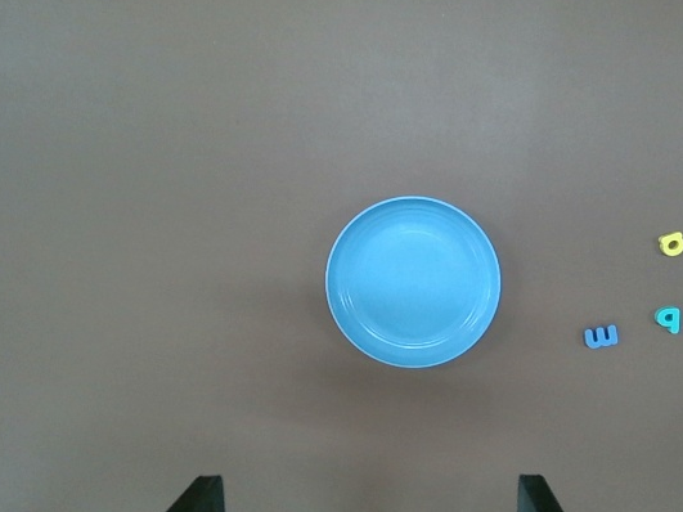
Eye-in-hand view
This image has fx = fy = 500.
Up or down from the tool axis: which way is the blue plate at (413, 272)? Up
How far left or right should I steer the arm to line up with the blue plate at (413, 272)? Right: 2.1 centimeters
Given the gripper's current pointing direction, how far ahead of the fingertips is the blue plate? About 42.4 centimeters
